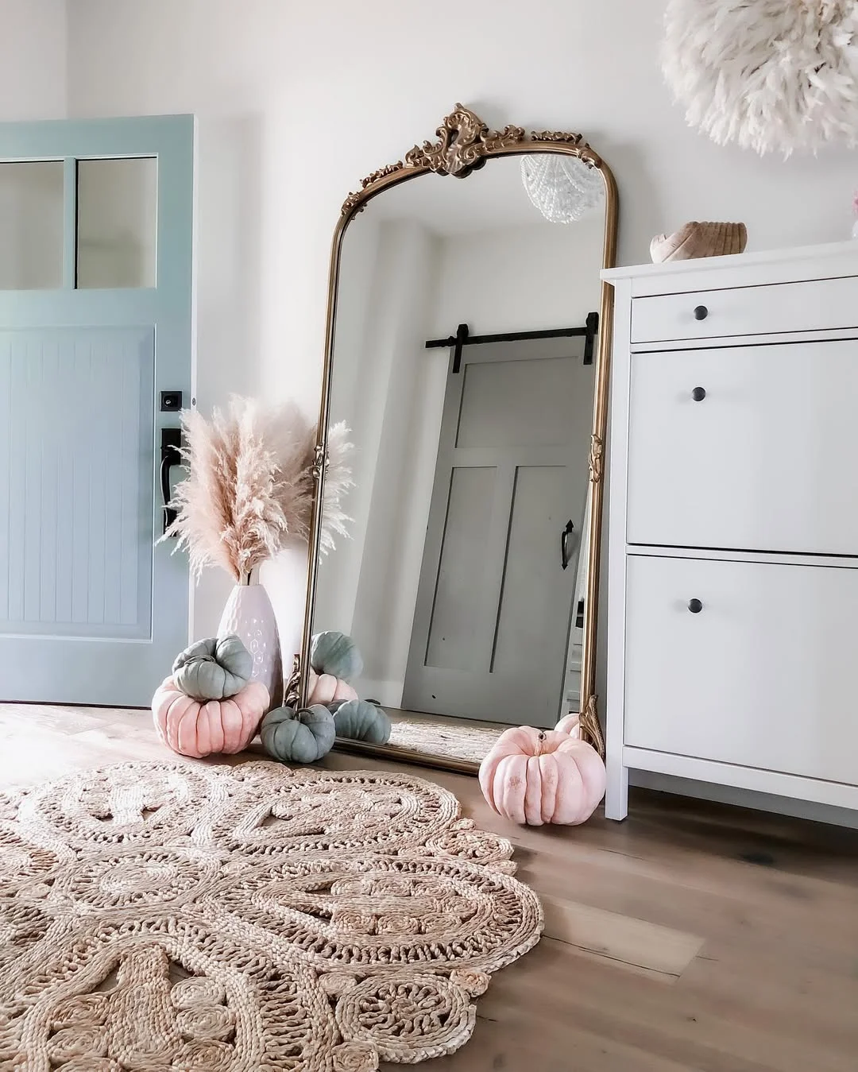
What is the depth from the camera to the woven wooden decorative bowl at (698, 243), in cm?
177.4
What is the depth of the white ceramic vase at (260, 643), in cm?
248.2
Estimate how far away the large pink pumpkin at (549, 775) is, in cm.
173.2
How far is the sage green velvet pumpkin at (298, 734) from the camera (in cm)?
217.6
